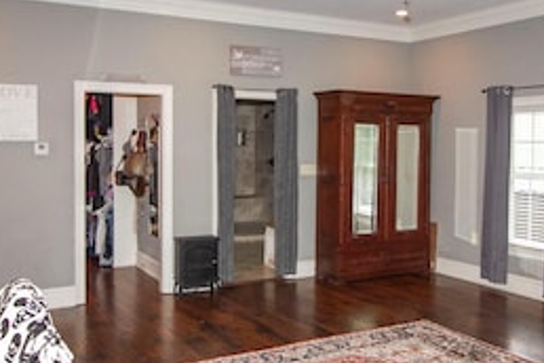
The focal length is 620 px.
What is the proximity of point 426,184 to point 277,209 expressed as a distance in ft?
5.73

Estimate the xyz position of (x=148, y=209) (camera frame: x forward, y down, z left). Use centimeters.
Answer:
(686, 30, 132)

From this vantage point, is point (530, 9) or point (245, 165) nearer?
point (530, 9)

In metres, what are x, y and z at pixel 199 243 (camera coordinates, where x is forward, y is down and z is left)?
(6.03, 0.59, 0.68)

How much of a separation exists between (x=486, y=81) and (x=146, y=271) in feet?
13.9

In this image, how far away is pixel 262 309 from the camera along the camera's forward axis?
18.4ft

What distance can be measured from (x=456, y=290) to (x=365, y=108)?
6.89 feet

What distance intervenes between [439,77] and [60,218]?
430cm

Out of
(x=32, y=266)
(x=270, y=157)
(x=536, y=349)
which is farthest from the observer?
(x=270, y=157)

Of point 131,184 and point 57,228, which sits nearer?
point 57,228

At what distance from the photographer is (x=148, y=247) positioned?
273 inches

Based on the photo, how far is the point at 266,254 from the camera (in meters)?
7.54

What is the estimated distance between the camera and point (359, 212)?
657 cm

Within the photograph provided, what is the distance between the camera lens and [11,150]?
5459mm

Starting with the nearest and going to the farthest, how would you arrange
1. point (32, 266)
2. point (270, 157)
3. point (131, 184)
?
1. point (32, 266)
2. point (131, 184)
3. point (270, 157)

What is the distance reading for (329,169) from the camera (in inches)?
259

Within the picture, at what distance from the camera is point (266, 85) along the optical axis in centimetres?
653

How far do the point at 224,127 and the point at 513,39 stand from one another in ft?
9.97

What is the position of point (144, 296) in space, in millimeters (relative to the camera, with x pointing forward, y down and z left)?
(6034, 1086, 1191)

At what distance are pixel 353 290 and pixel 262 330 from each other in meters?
1.56

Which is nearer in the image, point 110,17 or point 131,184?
point 110,17

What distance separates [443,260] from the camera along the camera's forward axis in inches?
276

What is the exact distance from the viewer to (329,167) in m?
6.57
